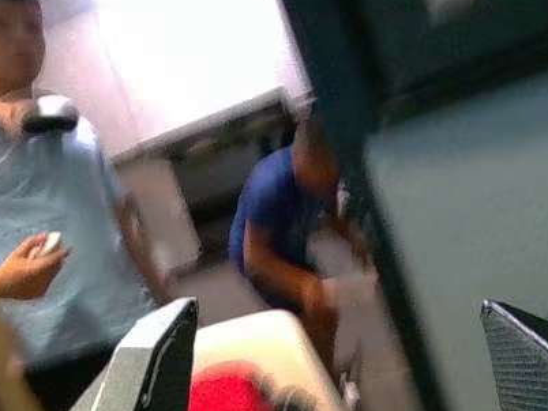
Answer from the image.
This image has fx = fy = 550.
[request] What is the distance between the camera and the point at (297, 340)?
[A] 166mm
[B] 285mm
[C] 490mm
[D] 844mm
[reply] [D]
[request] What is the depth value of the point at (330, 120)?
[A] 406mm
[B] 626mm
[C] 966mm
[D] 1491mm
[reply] [B]
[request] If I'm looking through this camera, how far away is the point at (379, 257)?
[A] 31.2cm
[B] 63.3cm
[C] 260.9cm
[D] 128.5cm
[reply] [B]
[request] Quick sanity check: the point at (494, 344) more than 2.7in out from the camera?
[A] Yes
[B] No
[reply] [A]
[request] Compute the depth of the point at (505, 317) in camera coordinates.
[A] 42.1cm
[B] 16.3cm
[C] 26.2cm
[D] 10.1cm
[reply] [D]
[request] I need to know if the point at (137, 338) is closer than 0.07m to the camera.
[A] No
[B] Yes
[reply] [A]
